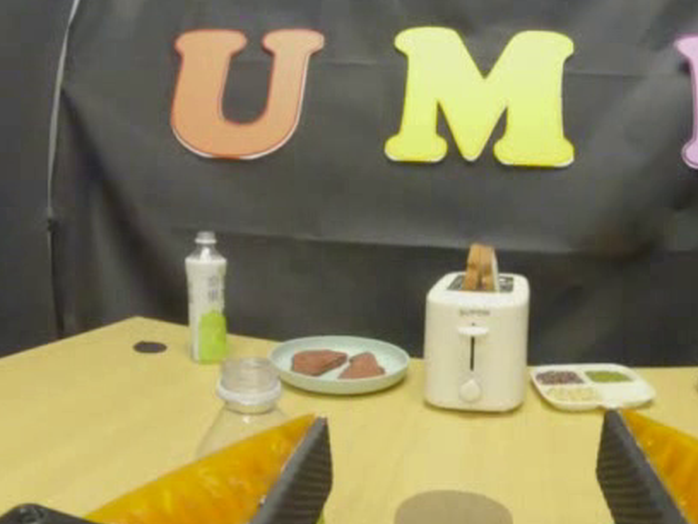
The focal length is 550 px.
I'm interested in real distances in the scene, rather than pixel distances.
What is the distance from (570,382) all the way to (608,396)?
0.066 meters

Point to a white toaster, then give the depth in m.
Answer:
[476, 341], 0.613 m

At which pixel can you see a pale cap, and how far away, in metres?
[248,386], 0.235 metres

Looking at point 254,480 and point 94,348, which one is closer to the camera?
point 254,480

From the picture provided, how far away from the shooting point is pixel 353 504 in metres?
0.423

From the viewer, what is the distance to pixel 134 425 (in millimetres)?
535

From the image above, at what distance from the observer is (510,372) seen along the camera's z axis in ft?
2.021

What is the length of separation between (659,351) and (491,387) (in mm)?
471

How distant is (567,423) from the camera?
0.570 metres

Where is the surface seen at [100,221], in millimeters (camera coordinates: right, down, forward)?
(-511, -77, 1035)

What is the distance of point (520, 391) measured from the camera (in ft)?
2.047

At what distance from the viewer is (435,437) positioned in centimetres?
55.6

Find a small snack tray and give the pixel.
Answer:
[591,386]

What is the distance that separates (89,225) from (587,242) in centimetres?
95.7

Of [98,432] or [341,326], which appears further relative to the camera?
[341,326]

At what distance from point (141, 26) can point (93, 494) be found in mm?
1023

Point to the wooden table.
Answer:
(48, 434)

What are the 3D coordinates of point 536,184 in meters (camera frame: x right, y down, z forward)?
(0.325, -0.155, 0.915)

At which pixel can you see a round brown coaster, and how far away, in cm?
(454, 519), 39.2 cm

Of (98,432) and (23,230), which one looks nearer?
(98,432)

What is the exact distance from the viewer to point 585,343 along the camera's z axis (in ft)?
2.974

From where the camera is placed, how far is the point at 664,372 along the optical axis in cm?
71.9
